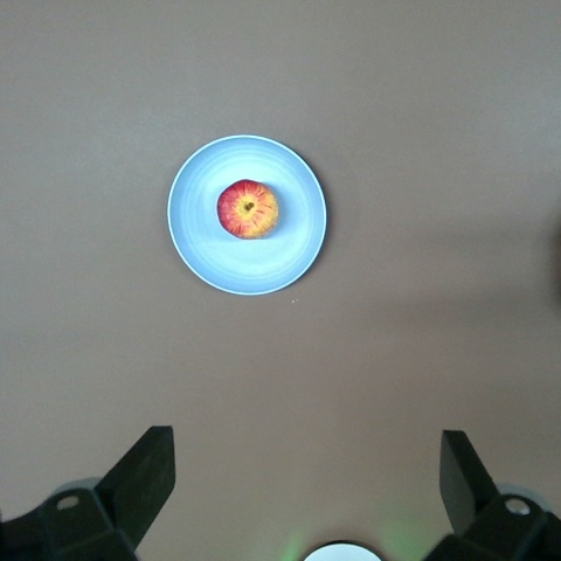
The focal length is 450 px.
### How far must I translate sideways so my jaws align with the plate at pixel (248, 268)?
10.6 cm to the left

### Work out how far left or right the apple is from the claw.
9.3 cm to the left

### Report the depth value at the plate at pixel (248, 268).
59.3 cm

### What's the remaining forward stroke to the apple?
37.5 cm

### Along the gripper frame's vertical axis, how far is the plate at pixel (248, 268) from where the gripper points?
4.7 cm up

